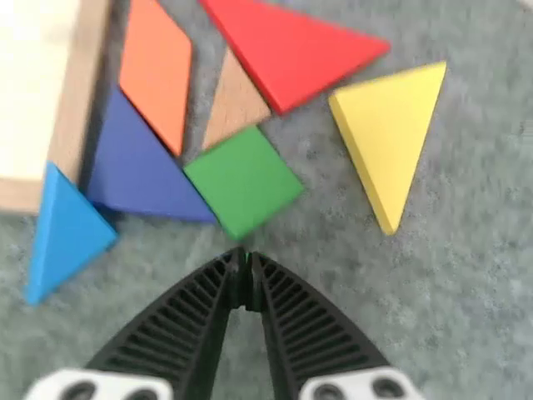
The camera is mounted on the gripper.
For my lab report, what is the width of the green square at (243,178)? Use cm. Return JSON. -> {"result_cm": 4}
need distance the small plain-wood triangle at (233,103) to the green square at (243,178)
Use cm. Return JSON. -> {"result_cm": 3}
